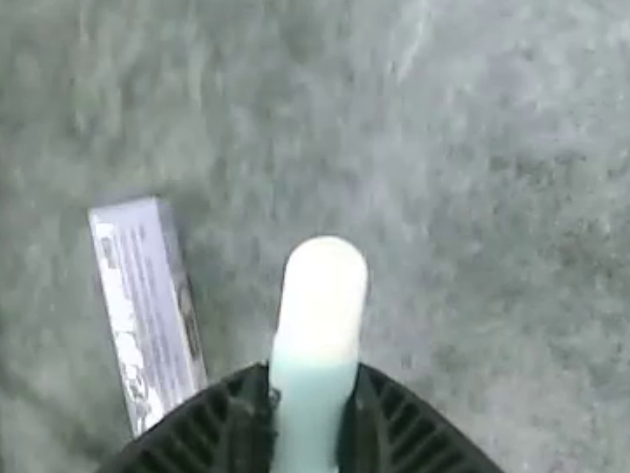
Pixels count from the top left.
**Question:** Determine whether pixel [571, 320] is positioned at a distance of less than 10 cm from the camera. (yes/no)
**Answer:** No.

**Question:** From where this photo was taken, how far away is the pale stick-shaped pen at [316, 297]?
**Answer:** ~12.3 cm.

**Question:** What is the distance between the camera and pixel [569, 337]?
**Answer:** ~18.2 cm.

**Question:** Find the distance between pixel [11, 259] and the pale stick-shaped pen at [316, 297].
**Answer:** ~10.0 cm.

**Question:** How far away from the viewer does pixel [327, 9] sit?
**Answer:** ~18.6 cm.

**Question:** Looking at this photo, what's the depth of pixel [548, 206]?
**Answer:** ~18.3 cm.

**Question:** Between pixel [327, 9] and pixel [569, 337], what's the distance?
**Answer:** ~9.6 cm.

